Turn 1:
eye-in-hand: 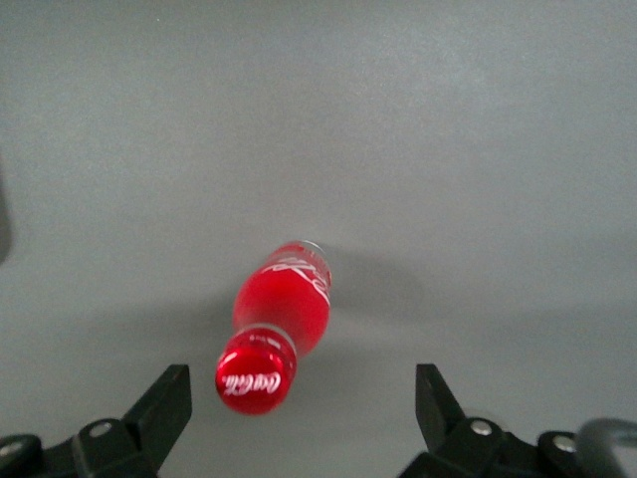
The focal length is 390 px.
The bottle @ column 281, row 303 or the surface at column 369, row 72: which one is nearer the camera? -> the bottle @ column 281, row 303
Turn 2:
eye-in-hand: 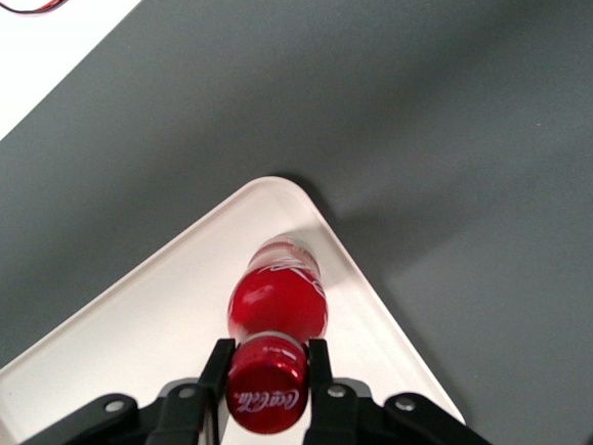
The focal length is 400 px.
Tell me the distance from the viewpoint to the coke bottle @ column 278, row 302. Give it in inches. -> ~6.5 inches
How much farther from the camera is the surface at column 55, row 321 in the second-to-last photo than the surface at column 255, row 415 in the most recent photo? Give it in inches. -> 7.8 inches
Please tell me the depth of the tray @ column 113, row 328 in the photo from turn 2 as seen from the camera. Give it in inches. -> ~13.0 inches
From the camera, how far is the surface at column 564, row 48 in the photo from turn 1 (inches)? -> ~11.4 inches
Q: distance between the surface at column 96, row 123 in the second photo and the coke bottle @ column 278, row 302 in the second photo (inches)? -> ~9.6 inches
